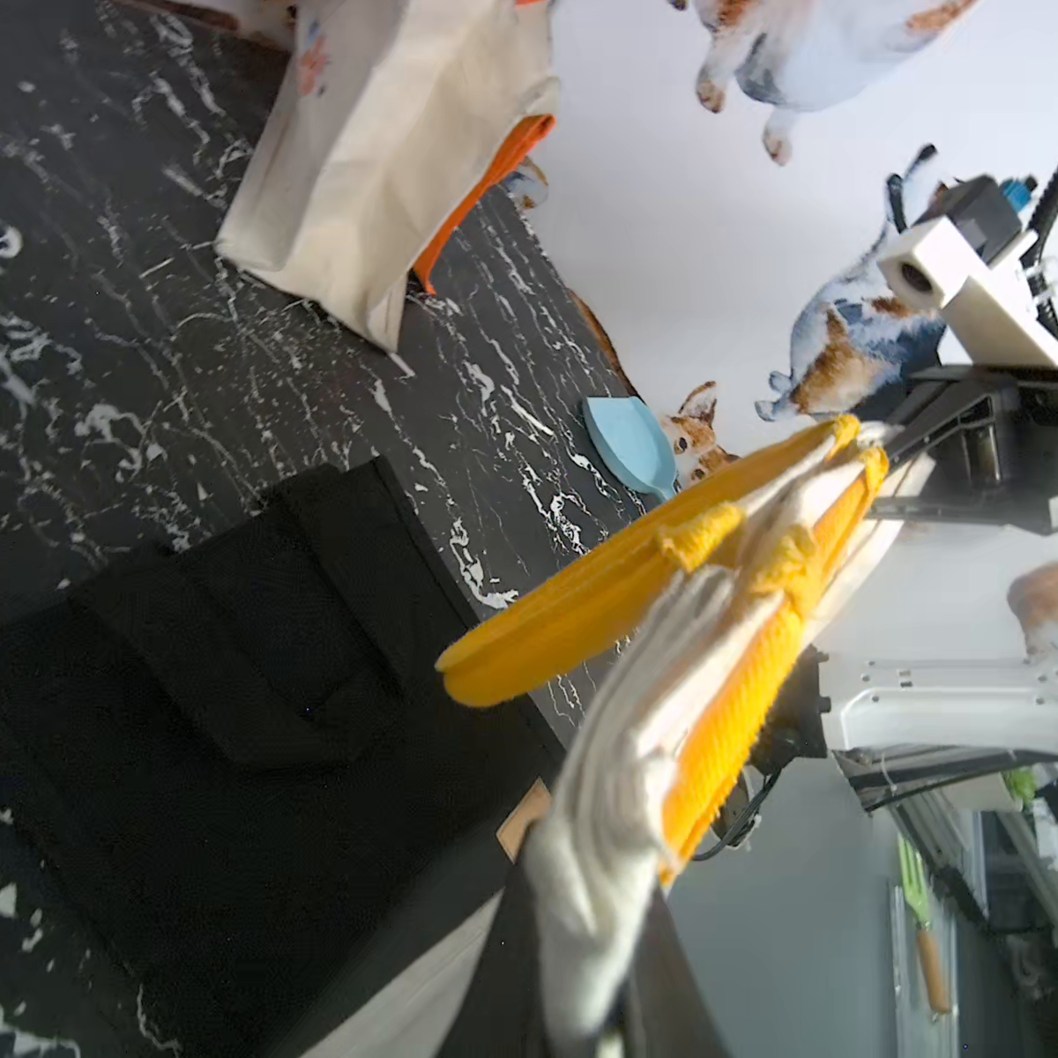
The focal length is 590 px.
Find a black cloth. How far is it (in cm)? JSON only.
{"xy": [218, 736], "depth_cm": 30.1}
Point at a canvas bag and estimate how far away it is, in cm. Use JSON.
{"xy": [418, 90], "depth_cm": 38.2}
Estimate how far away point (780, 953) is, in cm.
56.5
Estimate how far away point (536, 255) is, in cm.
77.2
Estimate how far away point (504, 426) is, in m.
0.585
